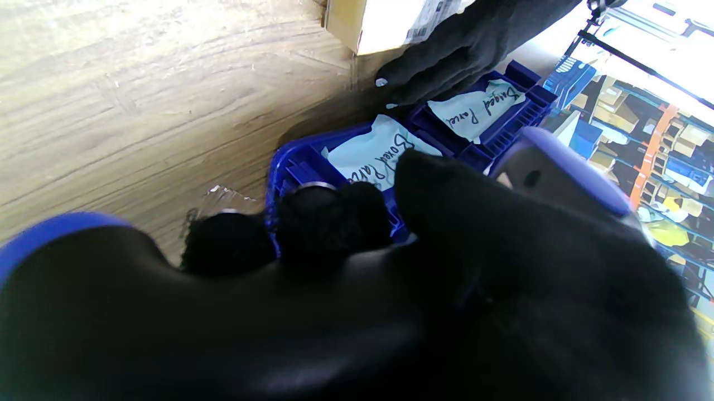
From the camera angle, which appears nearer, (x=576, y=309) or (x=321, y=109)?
(x=576, y=309)

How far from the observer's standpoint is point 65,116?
16.8 centimetres

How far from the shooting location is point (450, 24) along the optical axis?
0.805 ft

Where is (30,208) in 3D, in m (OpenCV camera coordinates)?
(-0.205, 0.007, 0.185)

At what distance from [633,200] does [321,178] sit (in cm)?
83.0

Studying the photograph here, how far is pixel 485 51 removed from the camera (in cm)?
26.0

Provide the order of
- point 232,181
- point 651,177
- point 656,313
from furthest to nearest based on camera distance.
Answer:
point 651,177 > point 232,181 > point 656,313

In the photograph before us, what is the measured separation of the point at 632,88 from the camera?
3.607 feet

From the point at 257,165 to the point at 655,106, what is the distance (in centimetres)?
137.3

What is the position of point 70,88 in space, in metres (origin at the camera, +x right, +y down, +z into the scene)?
(-0.157, -0.058, 0.161)

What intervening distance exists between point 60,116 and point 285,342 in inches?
7.82

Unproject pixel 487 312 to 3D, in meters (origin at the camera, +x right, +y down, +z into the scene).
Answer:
(0.029, 0.027, 0.069)

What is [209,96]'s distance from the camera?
222 mm

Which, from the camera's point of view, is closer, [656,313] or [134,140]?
[656,313]

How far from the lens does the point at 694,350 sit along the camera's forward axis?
61 millimetres

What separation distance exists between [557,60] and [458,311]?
1.24 meters

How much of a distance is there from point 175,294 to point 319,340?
0.03m

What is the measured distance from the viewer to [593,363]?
0.06 m

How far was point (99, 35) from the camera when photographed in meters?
0.15

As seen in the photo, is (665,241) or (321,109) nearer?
(321,109)

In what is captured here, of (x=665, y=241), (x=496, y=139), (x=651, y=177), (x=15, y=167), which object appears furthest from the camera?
(x=651, y=177)

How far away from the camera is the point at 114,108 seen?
183mm

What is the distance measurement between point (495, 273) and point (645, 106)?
1390 millimetres
